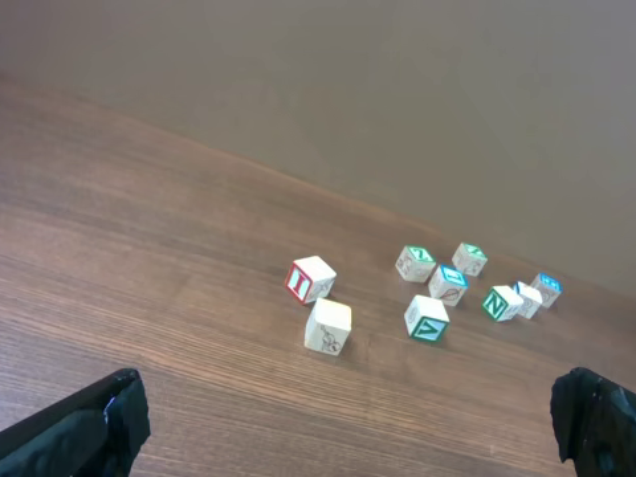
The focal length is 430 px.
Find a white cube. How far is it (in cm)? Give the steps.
Position in the image: (327, 323)
Edges: (320, 352), (336, 302)
Apparent span = √((336 − 320)² + (352 − 302)²) = 52 px
True span ≈ 4.1 cm
Distance = focal length × true span / apparent span = 430 × 4.1 / 52 = 33.9 cm
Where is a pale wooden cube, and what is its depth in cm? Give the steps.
Position in the image: (428, 322)
Edges: (404, 314), (448, 324)
Apparent span = √((448 − 404)² + (324 − 314)²) = 45 px
True span ≈ 4.3 cm
Distance = focal length × true span / apparent span = 430 × 4.3 / 45 = 41.1 cm
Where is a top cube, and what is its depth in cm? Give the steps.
Position in the image: (469, 259)
Edges: (456, 251), (483, 267)
Apparent span = √((483 − 456)² + (267 − 251)²) = 31 px
True span ≈ 4.1 cm
Distance = focal length × true span / apparent span = 430 × 4.1 / 31 = 56.9 cm
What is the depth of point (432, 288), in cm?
49.0
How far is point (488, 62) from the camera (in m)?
0.546
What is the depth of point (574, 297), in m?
0.645
